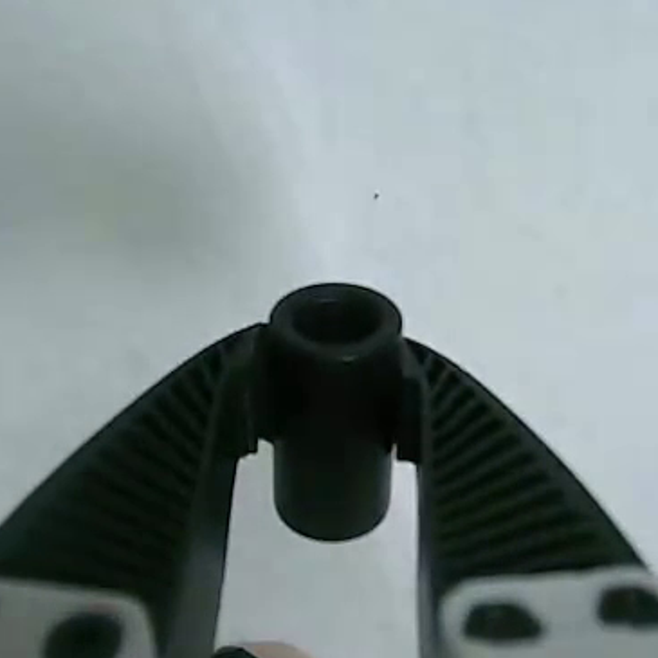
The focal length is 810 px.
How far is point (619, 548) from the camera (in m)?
0.087
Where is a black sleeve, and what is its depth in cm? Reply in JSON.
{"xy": [336, 413], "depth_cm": 12.5}
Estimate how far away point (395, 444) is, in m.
0.135
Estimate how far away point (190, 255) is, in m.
0.184
